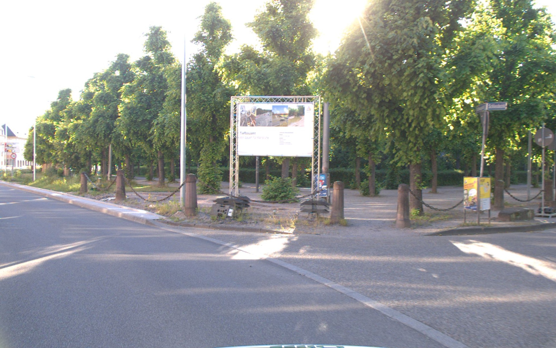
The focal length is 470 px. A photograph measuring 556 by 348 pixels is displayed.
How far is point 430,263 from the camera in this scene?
7.88 metres

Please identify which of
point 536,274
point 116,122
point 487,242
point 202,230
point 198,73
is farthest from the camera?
point 116,122

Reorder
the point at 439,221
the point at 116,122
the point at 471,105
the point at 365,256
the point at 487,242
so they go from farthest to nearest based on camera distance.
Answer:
1. the point at 116,122
2. the point at 471,105
3. the point at 439,221
4. the point at 487,242
5. the point at 365,256

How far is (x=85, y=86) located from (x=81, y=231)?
136 feet

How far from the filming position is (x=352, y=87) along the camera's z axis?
13995mm

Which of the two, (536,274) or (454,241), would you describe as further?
(454,241)

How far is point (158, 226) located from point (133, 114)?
59.6 ft

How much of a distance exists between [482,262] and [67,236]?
907cm

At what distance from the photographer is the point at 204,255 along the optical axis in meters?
8.56

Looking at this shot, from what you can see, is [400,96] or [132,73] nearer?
[400,96]

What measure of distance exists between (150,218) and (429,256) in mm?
8425

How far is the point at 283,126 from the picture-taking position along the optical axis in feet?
46.4

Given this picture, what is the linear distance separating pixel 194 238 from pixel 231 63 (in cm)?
1090

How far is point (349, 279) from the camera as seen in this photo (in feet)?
21.8

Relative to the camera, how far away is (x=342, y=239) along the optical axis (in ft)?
35.4

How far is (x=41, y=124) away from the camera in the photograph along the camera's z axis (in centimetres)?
7199

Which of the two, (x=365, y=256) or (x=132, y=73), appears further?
(x=132, y=73)

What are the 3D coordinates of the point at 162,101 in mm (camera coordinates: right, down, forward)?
(-8005, -4443, 31127)

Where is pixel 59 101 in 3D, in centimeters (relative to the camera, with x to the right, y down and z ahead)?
(-2870, -857, 6021)

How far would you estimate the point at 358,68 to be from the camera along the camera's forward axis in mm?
14016

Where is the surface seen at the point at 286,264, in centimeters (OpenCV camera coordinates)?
(6, 146, 768)

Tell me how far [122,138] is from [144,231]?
24.5 m

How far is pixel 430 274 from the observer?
701 centimetres
